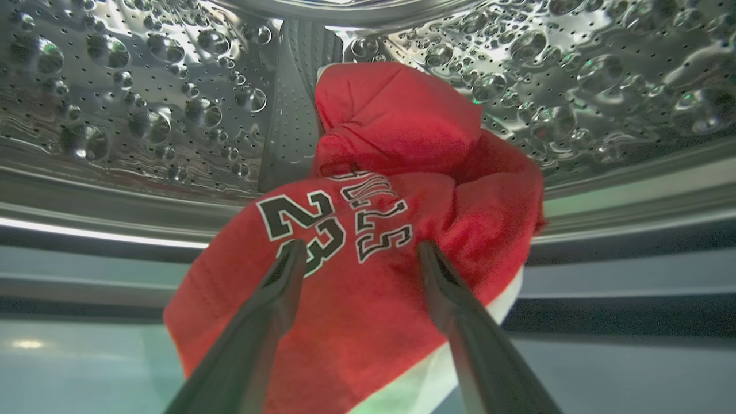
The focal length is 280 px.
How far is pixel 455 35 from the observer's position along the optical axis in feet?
0.889

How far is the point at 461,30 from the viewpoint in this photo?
267mm
